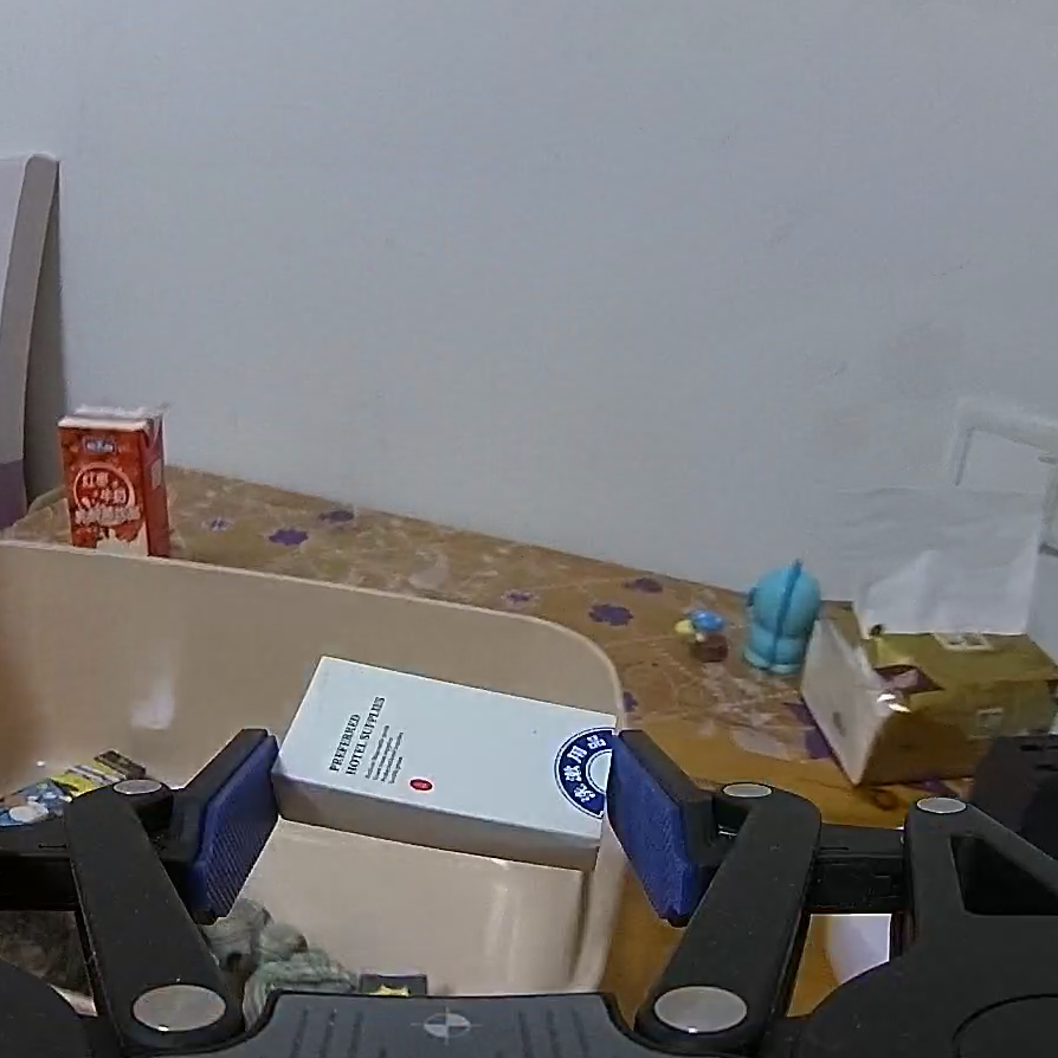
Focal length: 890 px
In the wrist camera image, does the white cardboard box located at (384, 753) need to be moved right or left to be at the red carton located at (108, 449)? Return JSON. -> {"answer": "left"}
The red carton located at (108, 449) is fixed in place. Closer to the camera or farther from it: which way does the white cardboard box located at (384, 753) have to go to reach it? Return JSON. -> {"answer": "farther"}
In the wrist camera image, which vertical direction is the white cardboard box located at (384, 753) from the red carton located at (108, 449)? Reply with down or up. Return JSON. -> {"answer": "down"}
